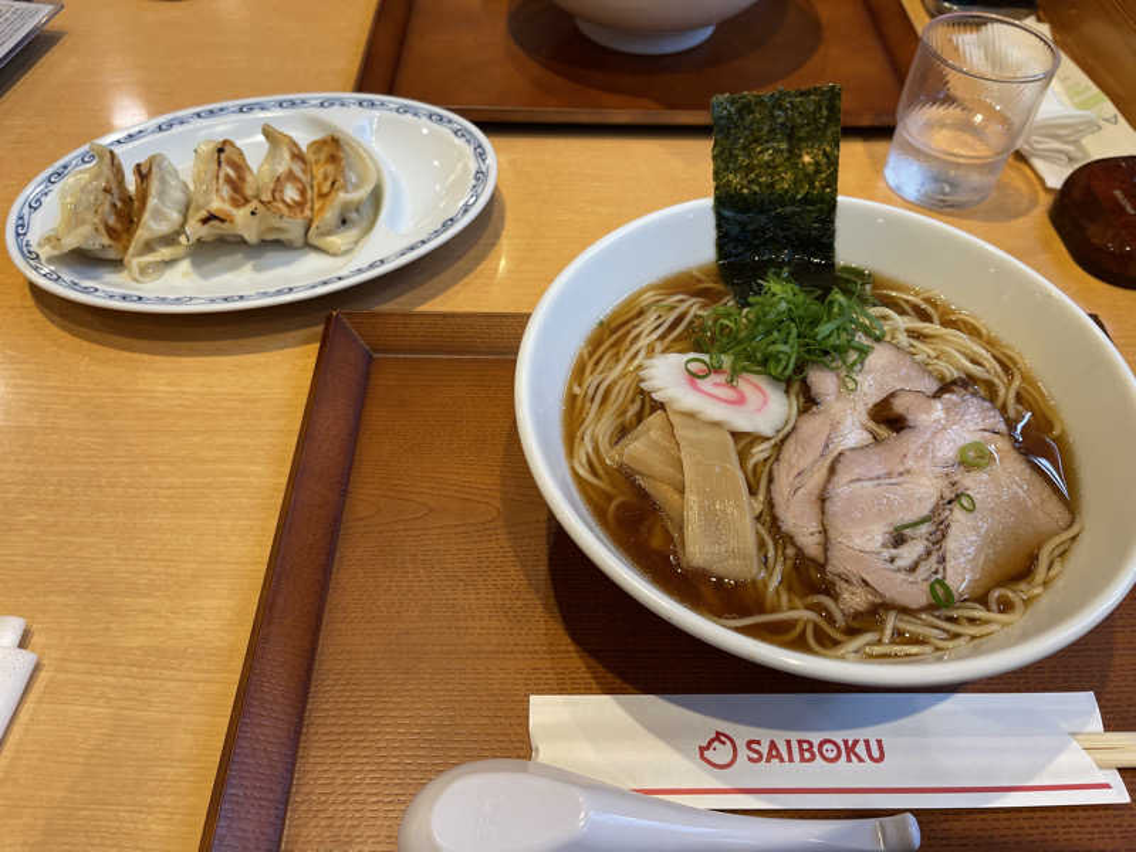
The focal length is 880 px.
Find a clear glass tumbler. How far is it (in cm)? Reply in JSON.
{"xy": [966, 107], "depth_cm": 45.2}
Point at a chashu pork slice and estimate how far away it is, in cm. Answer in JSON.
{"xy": [926, 510], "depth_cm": 29.4}
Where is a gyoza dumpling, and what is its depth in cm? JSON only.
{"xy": [156, 217], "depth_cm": 40.1}
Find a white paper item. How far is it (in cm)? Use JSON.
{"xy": [831, 749], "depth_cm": 26.8}
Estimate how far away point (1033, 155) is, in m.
0.466
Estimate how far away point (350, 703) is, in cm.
28.0
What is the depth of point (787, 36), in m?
0.533
